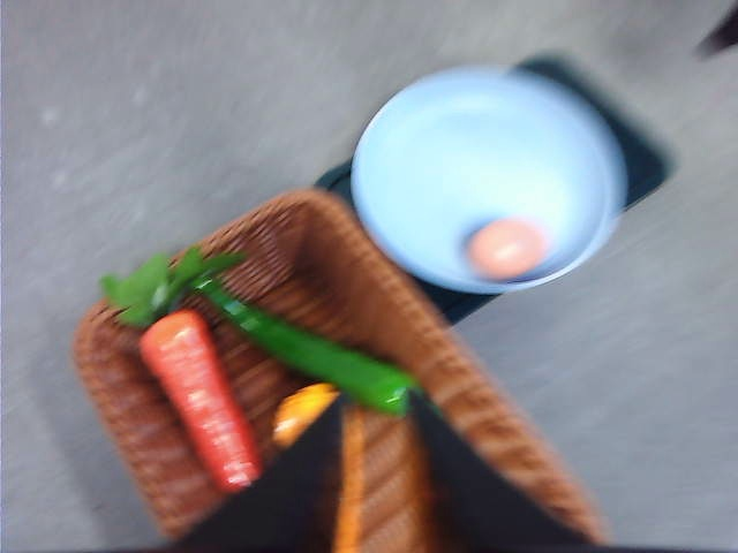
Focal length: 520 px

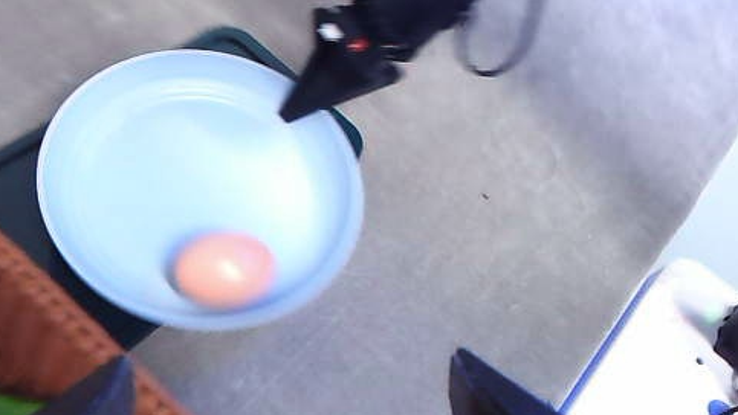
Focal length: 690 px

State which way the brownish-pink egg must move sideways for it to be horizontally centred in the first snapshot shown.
left
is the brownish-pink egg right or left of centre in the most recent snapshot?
left
